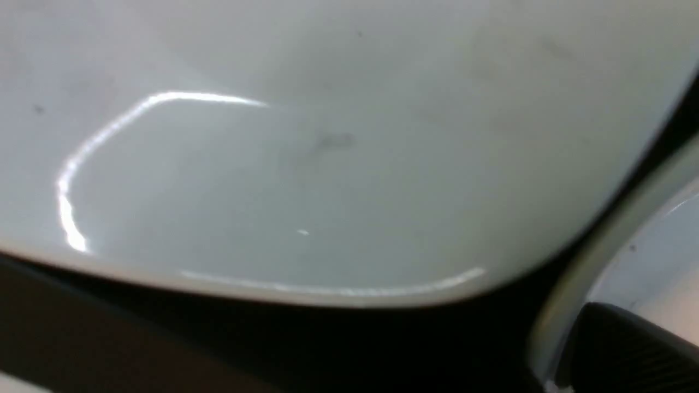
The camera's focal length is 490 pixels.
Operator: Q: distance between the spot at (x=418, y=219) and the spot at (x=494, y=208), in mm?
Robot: 13 millimetres
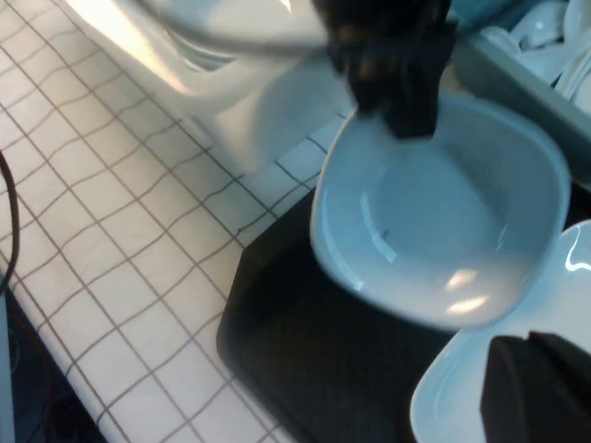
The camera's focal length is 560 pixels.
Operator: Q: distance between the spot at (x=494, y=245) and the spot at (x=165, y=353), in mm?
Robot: 258 millimetres
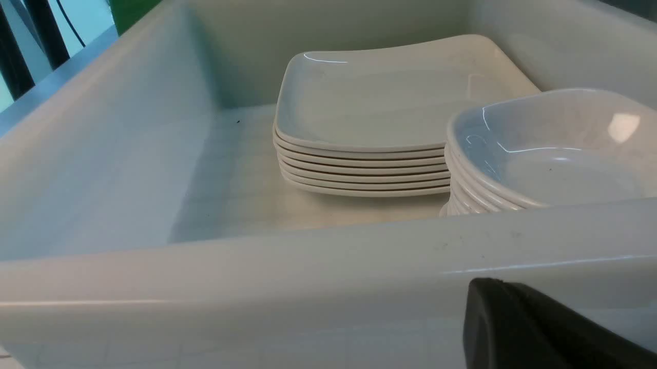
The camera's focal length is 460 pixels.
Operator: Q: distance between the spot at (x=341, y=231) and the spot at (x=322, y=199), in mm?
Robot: 261 millimetres
